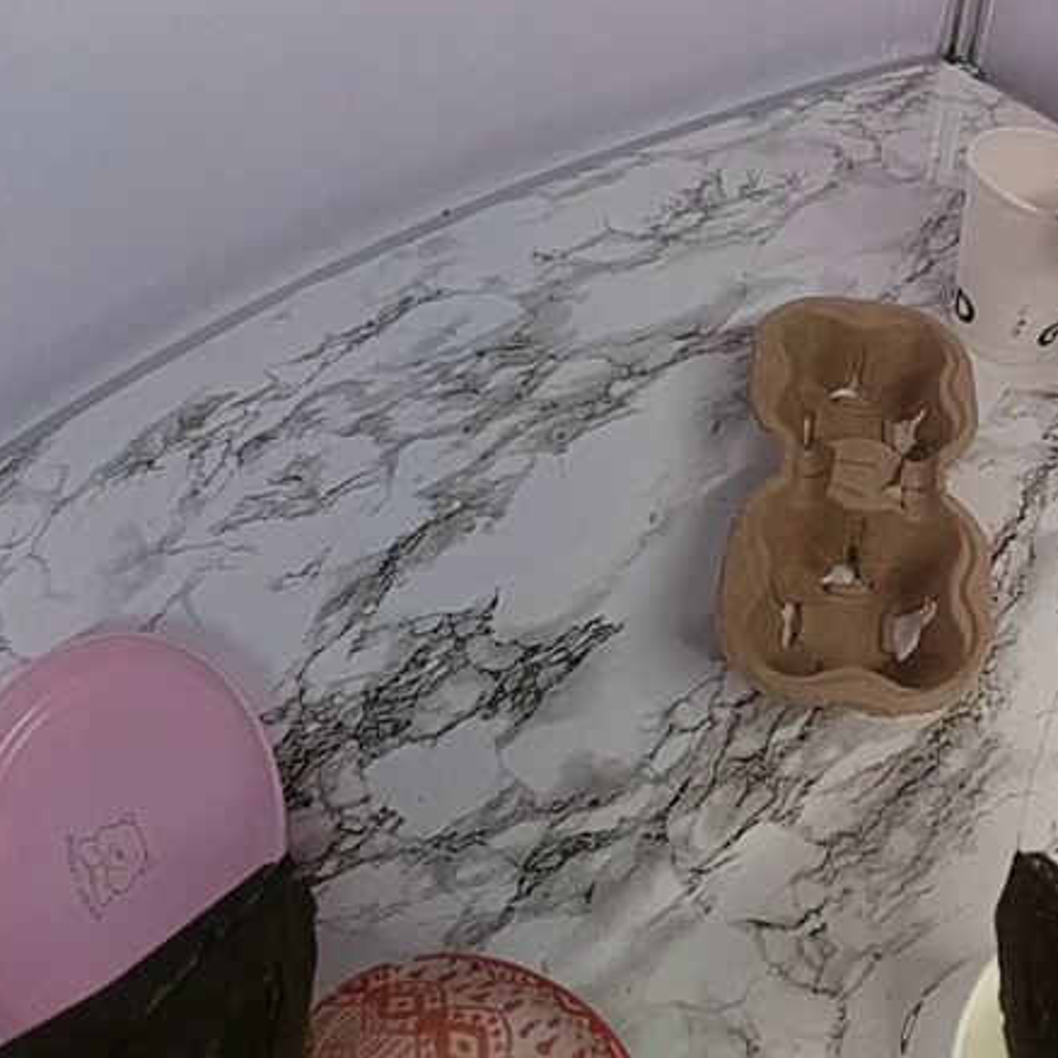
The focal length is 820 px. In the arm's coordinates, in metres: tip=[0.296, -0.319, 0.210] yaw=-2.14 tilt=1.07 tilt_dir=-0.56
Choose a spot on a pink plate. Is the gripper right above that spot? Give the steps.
Pink plate: at (112, 798)
Going straight down, the gripper lands at: (670, 983)
Gap right in the picture: about -0.244 m
Gap up in the picture: about 0.056 m
Picture right, in the arm's axes = (cos(yaw), sin(yaw)) = (cos(-2.14), sin(-2.14)) = (-0.539, -0.842)
Picture up, in the arm's axes = (-sin(yaw), cos(yaw)) = (0.842, -0.539)
Move = gap right * picture right + gap up * picture up = -0.244 * (-0.539, -0.842) + 0.056 * (0.842, -0.539) = (0.179, 0.175) m
Target = tip + move = (0.296, -0.319) + (0.179, 0.175) = (0.475, -0.144) m
Length of the move = sqrt(0.179^2 + 0.175^2) = 0.250 m
Lined up (within 0.02 m)? 0.250 >= 0.02, so no
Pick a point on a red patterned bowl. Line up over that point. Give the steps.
Red patterned bowl: at (440, 1003)
Going straight down, the gripper lands at: (670, 983)
Gap right in the picture: about -0.076 m
Gap up in the picture: about -0.011 m
Picture right, in the arm's axes = (cos(yaw), sin(yaw)) = (cos(-2.14), sin(-2.14)) = (-0.539, -0.842)
Picture up, in the arm's axes = (-sin(yaw), cos(yaw)) = (0.842, -0.539)
Move = gap right * picture right + gap up * picture up = -0.076 * (-0.539, -0.842) + (-0.011) * (0.842, -0.539) = (0.032, 0.070) m
Target = tip + move = (0.296, -0.319) + (0.032, 0.070) = (0.328, -0.249) m
Length of the move = sqrt(0.032^2 + 0.070^2) = 0.077 m
Lined up before moving (within 0.02 m)? 0.077 >= 0.02, so no
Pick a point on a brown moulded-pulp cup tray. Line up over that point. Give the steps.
Brown moulded-pulp cup tray: at (853, 600)
Going straight down, the gripper lands at: (670, 983)
Gap right in the picture: about 0.083 m
Gap up in the picture: about 0.153 m
Picture right, in the arm's axes = (cos(yaw), sin(yaw)) = (cos(-2.14), sin(-2.14)) = (-0.539, -0.842)
Picture up, in the arm's axes = (-sin(yaw), cos(yaw)) = (0.842, -0.539)
Move = gap right * picture right + gap up * picture up = 0.083 * (-0.539, -0.842) + 0.153 * (0.842, -0.539) = (0.084, -0.152) m
Target = tip + move = (0.296, -0.319) + (0.084, -0.152) = (0.380, -0.471) m
Length of the move = sqrt(0.084^2 + (-0.152)^2) = 0.174 m
Lined up before moving (within 0.02 m)? 0.174 >= 0.02, so no
